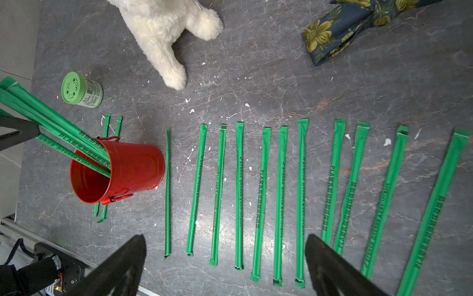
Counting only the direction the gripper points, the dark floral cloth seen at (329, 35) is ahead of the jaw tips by 22.0 cm.
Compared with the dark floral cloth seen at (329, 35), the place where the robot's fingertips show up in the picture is lower.
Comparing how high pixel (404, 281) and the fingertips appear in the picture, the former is lower.
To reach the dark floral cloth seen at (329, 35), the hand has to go right.
